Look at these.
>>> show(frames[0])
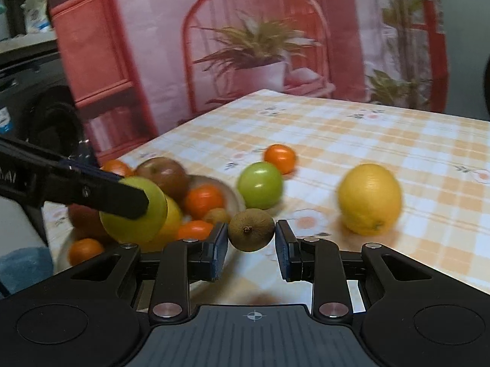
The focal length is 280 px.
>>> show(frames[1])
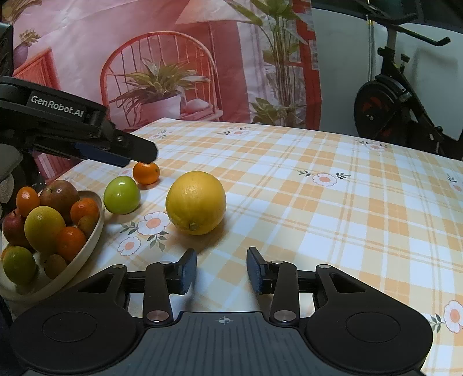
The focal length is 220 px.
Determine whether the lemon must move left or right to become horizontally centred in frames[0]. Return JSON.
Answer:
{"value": "left"}
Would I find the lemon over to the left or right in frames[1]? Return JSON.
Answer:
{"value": "left"}
